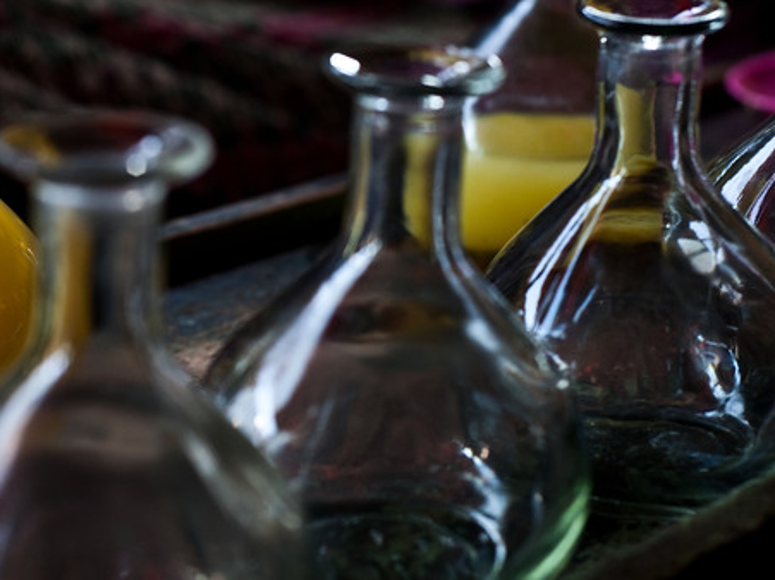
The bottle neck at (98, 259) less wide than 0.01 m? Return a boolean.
false
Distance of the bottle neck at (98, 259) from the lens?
I'd estimate 0.60 m.
